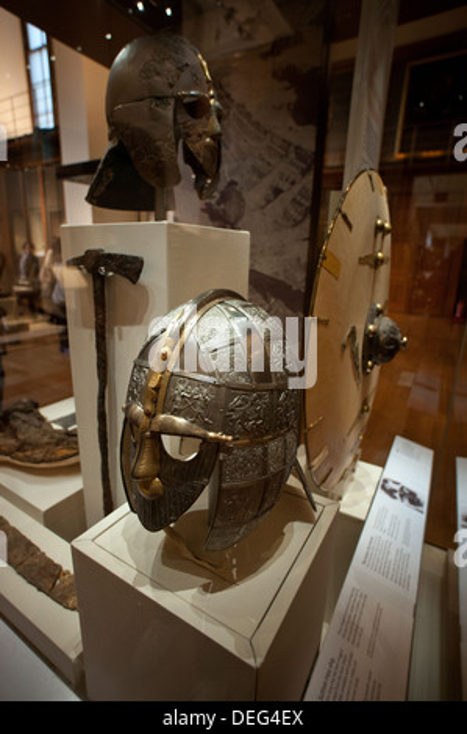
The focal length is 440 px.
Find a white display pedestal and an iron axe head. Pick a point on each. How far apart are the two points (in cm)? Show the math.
White display pedestal: at (133, 316), depth: about 91.2 cm
Iron axe head: at (108, 264), depth: about 86.2 cm
Difference in the image plane: about 10.3 cm
Depth difference = 91.2 - 86.2 = 5.0 cm
Straight-line distance = sqrt(difference in the image plane^2 + depth difference^2) = sqrt(10.3^2 + 5.0^2) = 11.4 cm
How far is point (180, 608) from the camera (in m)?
0.648
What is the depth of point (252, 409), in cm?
65.4
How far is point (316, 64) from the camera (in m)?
1.331
